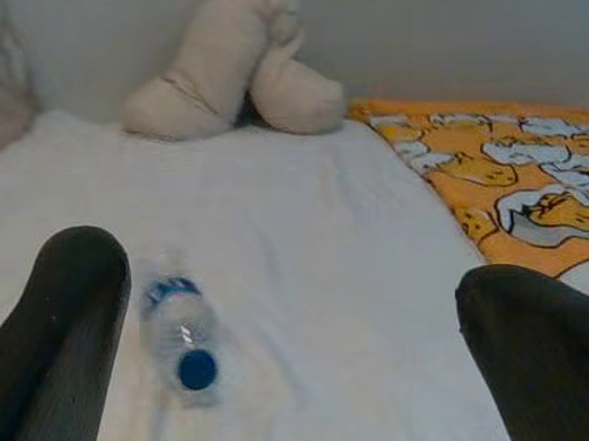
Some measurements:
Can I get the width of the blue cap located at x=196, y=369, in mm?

28

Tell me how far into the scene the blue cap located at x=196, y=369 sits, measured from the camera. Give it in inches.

15.4

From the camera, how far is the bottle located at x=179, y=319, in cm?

42.3

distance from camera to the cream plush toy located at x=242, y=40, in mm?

1063

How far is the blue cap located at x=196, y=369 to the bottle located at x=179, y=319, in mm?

48

